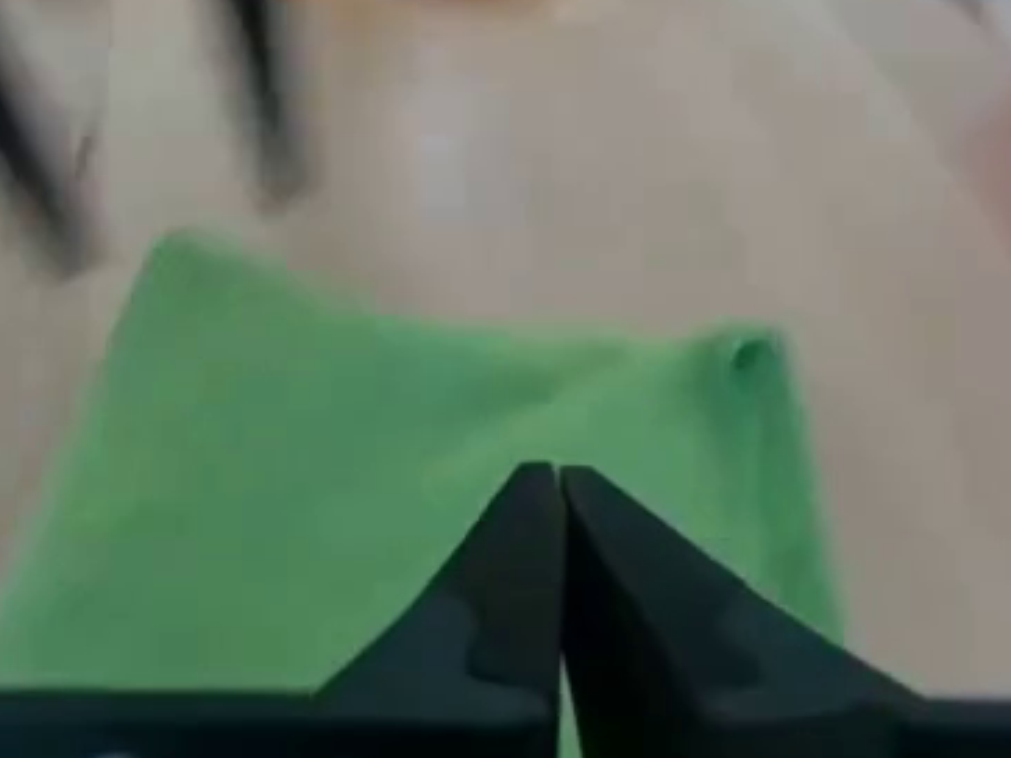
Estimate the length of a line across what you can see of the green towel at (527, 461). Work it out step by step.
Physical size ≈ 15.5 cm
Edges: (59, 461), (806, 461)
Size in the image = 806 − 59 = 747 px
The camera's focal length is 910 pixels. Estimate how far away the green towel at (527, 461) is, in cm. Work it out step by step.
Depth = focal length × physical size / size in the image = 910 × 15.5 / 747 = 18.9 cm
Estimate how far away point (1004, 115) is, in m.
0.272
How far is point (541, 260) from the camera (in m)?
0.227
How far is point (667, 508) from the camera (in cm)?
18.2
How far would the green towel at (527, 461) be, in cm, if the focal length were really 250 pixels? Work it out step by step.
Depth = focal length × physical size / size in the image = 250 × 15.5 / 747 = 5.2 cm
